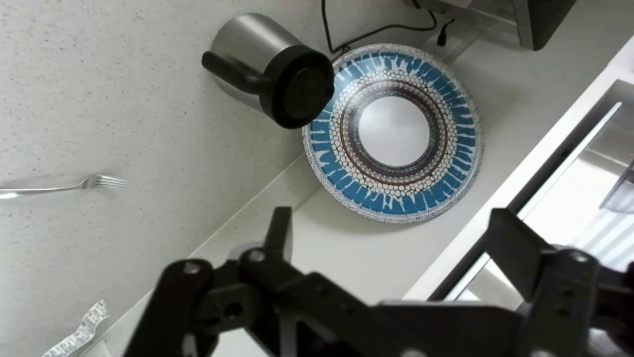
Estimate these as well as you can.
the black-lidded steel jug_width: 13.0 cm
farther from lens, the counter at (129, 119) or the crinkled silvery strip: the crinkled silvery strip
lens-to-black-lidded steel jug distance: 54.1 cm
the microwave z distance from camera: 69.4 cm
closer one (the fork, the blue-ringed plate): the fork
